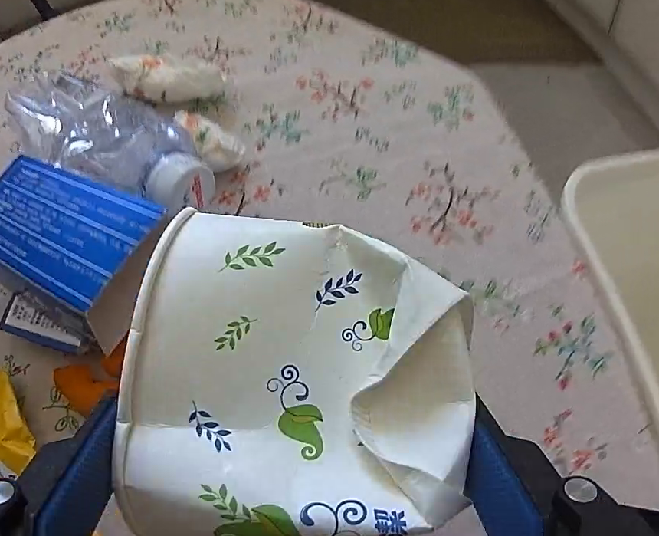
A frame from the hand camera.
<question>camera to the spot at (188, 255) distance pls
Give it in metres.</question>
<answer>0.108 metres</answer>
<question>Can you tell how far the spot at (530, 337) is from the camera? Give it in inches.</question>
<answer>8.3 inches</answer>
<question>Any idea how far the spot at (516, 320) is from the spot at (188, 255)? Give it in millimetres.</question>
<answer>166 millimetres</answer>
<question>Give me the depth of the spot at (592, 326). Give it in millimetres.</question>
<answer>211 millimetres</answer>
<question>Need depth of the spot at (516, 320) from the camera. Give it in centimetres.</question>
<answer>21.5 centimetres</answer>
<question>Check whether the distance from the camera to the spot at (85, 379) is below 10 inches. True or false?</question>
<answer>True</answer>
